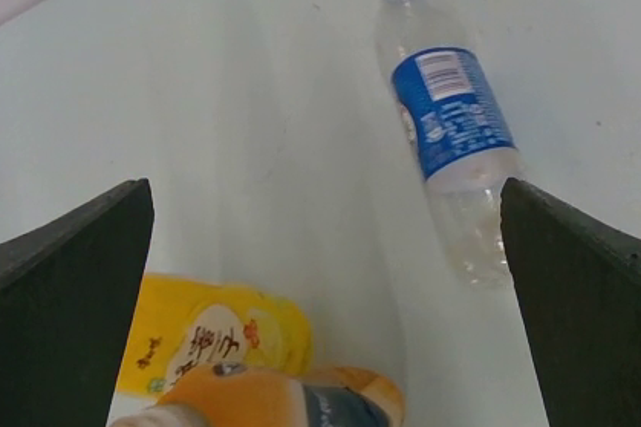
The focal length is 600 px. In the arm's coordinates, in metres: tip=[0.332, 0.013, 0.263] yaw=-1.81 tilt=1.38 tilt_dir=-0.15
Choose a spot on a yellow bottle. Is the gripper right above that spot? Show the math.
Yellow bottle: pixel (188, 322)
Spot straight below the gripper: (502, 328)
Offset right in the picture: about -0.120 m
Offset up in the picture: about -0.009 m
Picture right, in the arm's axes = (cos(yaw), sin(yaw)) = (cos(-1.81), sin(-1.81)) = (-0.237, -0.972)
Picture up, in the arm's axes = (-sin(yaw), cos(yaw)) = (0.972, -0.237)
Move = offset right * picture right + offset up * picture up = -0.120 * (-0.237, -0.972) + (-0.009) * (0.972, -0.237) = (0.020, 0.119) m
New position = tip + move = (0.332, 0.013) + (0.020, 0.119) = (0.352, 0.132) m
Distance to move = sqrt(0.020^2 + 0.119^2) = 0.121 m
Lined up (within 0.02 m)? 0.121 >= 0.02, so no
